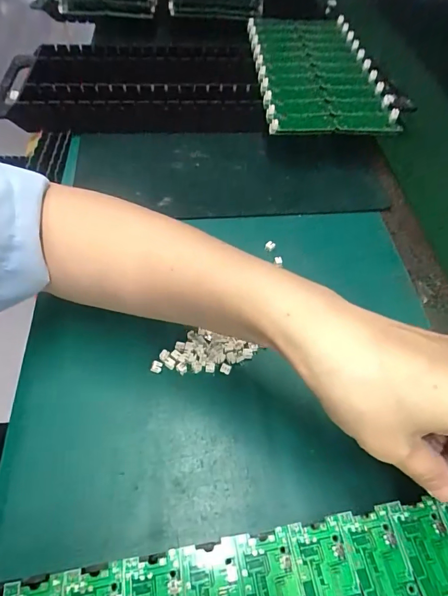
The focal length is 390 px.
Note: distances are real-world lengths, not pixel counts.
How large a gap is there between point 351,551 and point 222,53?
0.539 meters

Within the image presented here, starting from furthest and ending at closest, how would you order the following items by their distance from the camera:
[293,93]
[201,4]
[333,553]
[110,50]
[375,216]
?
[201,4]
[110,50]
[293,93]
[375,216]
[333,553]

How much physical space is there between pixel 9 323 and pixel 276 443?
834 mm

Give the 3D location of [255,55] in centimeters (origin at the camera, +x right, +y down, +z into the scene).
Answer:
(3.7, -28.8, 46.8)

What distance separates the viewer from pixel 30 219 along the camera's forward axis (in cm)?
21.6

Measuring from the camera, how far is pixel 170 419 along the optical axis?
0.254 meters

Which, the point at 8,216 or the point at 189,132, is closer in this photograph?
the point at 8,216

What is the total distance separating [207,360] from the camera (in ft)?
0.901

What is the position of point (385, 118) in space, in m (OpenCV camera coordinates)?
(0.163, -0.181, 0.397)

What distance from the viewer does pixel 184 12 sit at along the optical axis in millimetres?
569

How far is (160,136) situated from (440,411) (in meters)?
0.401

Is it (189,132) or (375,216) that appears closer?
(375,216)

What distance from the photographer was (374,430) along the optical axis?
0.532 feet

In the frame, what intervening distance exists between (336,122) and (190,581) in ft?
1.279

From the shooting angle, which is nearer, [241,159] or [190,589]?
[190,589]

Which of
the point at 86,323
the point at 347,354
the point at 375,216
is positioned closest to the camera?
the point at 347,354

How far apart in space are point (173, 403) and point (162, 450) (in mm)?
31

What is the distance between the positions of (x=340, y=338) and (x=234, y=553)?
4.43 inches

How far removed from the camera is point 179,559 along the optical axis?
18.2cm

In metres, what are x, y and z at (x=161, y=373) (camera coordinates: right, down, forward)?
(-0.043, 0.052, 0.271)

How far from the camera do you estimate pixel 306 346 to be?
16.6cm

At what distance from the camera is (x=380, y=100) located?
0.418 m

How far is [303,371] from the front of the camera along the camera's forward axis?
0.171 meters
